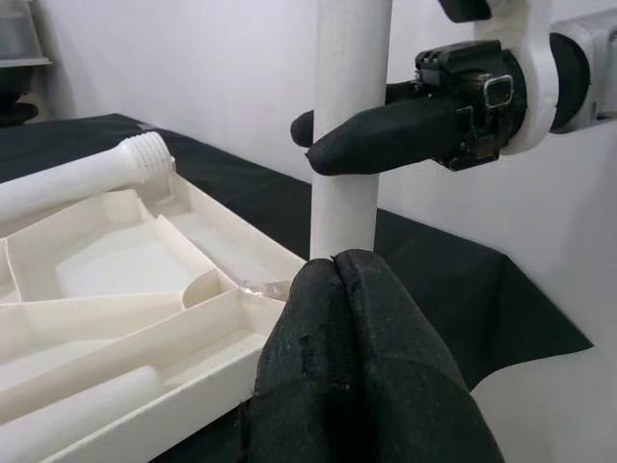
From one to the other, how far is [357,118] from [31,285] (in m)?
0.29

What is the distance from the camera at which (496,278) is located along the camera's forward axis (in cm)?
36.4

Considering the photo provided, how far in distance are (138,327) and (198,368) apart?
0.06m

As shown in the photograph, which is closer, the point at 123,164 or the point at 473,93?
the point at 473,93

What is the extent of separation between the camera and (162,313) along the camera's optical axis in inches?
10.42

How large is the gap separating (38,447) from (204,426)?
0.08 metres

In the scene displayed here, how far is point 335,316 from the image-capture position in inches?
2.70

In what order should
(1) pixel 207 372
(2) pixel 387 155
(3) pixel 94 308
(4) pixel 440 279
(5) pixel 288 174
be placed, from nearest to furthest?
1. (2) pixel 387 155
2. (1) pixel 207 372
3. (3) pixel 94 308
4. (4) pixel 440 279
5. (5) pixel 288 174

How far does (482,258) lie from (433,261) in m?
0.05

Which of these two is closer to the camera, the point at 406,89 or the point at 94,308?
the point at 406,89

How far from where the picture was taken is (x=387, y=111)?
0.535 feet

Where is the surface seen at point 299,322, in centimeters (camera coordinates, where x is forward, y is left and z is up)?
(6.7, 0.2, -1.5)

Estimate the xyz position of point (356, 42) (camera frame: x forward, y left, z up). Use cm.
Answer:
(15.9, -1.9, 7.7)

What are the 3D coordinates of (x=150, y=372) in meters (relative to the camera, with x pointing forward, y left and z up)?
(0.221, 0.090, -0.079)

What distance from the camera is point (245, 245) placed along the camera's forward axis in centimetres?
33.3

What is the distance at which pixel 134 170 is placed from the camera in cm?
40.3

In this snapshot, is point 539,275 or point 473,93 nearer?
point 473,93

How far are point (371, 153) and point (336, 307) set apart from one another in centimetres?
10.4

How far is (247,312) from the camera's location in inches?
10.17

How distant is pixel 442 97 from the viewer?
17.2 centimetres

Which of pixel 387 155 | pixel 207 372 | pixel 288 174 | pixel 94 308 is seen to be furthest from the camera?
pixel 288 174

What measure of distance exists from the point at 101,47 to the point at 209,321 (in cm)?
79.1

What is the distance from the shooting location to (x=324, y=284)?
0.256ft
